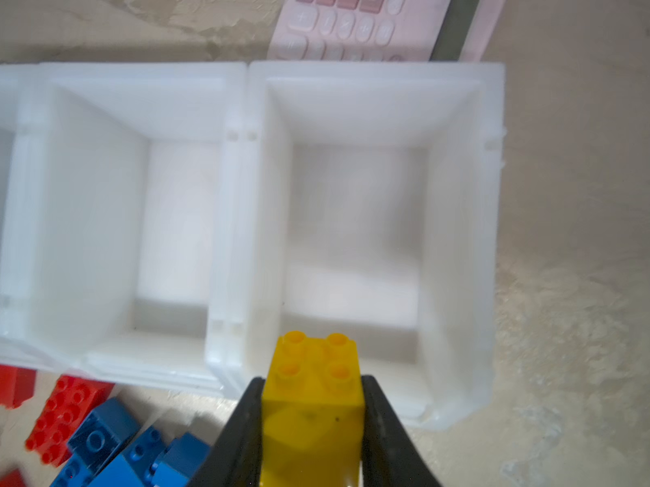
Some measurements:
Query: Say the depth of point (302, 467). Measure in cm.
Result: 8 centimetres
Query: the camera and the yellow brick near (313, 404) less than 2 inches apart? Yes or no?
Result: no
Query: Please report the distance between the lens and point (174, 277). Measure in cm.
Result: 21 centimetres
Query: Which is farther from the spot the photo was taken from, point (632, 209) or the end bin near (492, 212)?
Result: point (632, 209)
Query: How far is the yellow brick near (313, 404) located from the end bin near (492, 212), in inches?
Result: 4 inches
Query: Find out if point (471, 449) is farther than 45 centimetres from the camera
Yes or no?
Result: no
